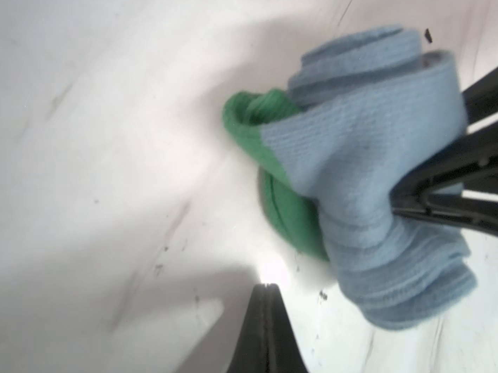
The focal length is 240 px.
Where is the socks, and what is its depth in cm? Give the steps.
Location: (352, 163)
Opposite edges: (327, 43), (463, 296)
Size in pixels = sqrt((463 - 327)^2 + (296 - 43)^2) = 287 px
True size ≈ 9.3 cm
Depth = focal length * true size / size in pixels = 240 * 9.3 / 287 = 7.8 cm
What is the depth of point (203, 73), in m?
0.094
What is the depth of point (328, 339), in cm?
11.4
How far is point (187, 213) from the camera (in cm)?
8.8
